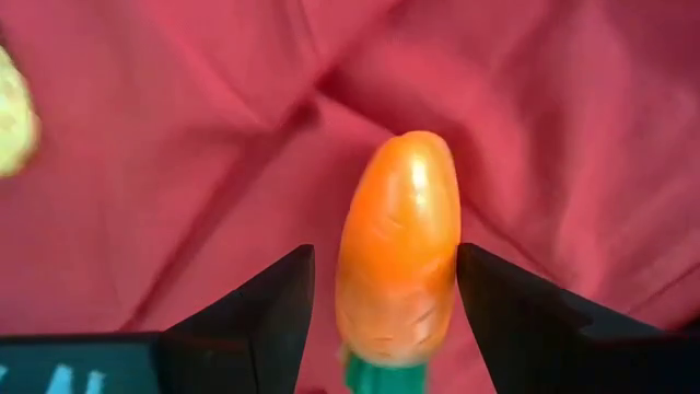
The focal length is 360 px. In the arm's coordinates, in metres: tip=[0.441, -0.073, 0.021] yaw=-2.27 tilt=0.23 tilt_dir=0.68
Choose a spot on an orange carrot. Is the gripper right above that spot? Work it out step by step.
Orange carrot: pixel (399, 246)
Where the gripper would land: (390, 257)
Error right in the picture ≈ 0.003 m
Error up in the picture ≈ 0.009 m
Picture right, in the arm's axes = (cos(yaw), sin(yaw)) = (cos(-2.27), sin(-2.27)) = (-0.644, -0.765)
Picture up, in the arm's axes = (-sin(yaw), cos(yaw)) = (0.765, -0.644)
Move = error right * picture right + error up * picture up = 0.003 * (-0.644, -0.765) + 0.009 * (0.765, -0.644) = (0.005, -0.008) m
New position = tip + move = (0.441, -0.073) + (0.005, -0.008) = (0.446, -0.081) m
Length of the move = sqrt(0.005^2 + (-0.008)^2) = 0.009 m
Lined up (within 0.02 m)? 0.009 < 0.02, so yes
